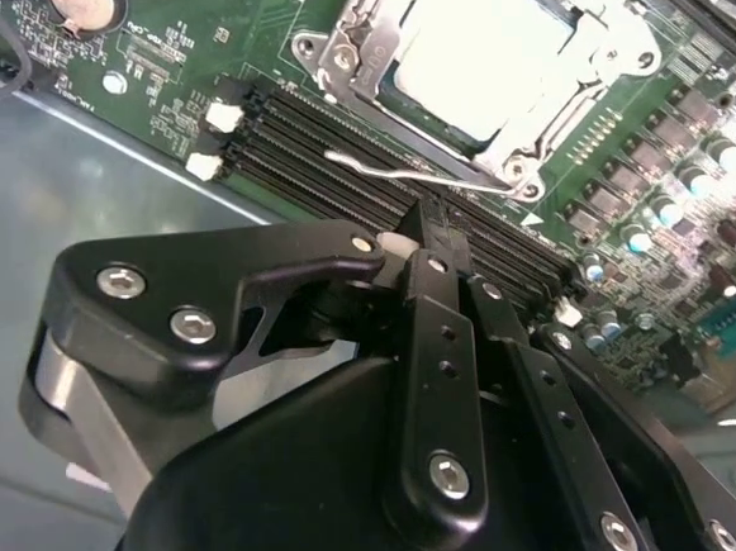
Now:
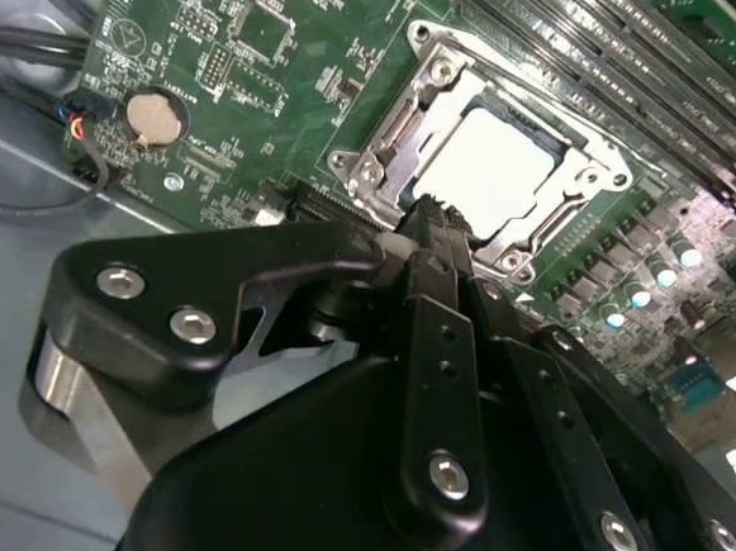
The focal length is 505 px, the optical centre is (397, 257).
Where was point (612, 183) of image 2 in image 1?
[636, 64]
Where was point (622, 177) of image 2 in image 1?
[648, 57]
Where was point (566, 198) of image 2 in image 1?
[581, 86]
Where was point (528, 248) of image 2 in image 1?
[536, 154]
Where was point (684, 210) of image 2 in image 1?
[724, 100]
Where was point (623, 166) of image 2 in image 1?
[650, 40]
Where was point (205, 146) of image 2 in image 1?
[148, 34]
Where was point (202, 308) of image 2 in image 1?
on the gripper
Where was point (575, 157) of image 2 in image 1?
[590, 28]
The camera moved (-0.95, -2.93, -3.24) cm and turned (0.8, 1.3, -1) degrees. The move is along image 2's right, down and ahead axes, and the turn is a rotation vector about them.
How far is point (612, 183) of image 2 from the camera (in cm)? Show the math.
Same point in image 1: (636, 64)
Lens distortion: small
Corrected for the turn = (636, 64) rotated by (-0.8, -1.3, 1) degrees = (624, 78)
Parallax in y = 78 - 183 = -105 px
Pixels from centre = 78 - 257 = -179 px
Depth = (focal length * move down - pixels from centre * move ahead) / parallax = (505 * (-2.93) - (-179) * (-3.24)) / (-105) = (-1479.65 - 579.96) / (-105) = -2059.61 / (-105) = 19.6 cm
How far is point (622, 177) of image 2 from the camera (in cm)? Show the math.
Same point in image 1: (648, 57)
Lens distortion: small
Corrected for the turn = (648, 57) rotated by (-0.8, -1.3, 1) degrees = (636, 71)
Parallax in y = 71 - 177 = -106 px
Pixels from centre = 71 - 257 = -186 px
Depth = (focal length * move down - pixels from centre * move ahead) / parallax = (505 * (-2.93) - (-186) * (-3.24)) / (-106) = (-1479.65 - 602.64) / (-106) = -2082.29 / (-106) = 19.6 cm
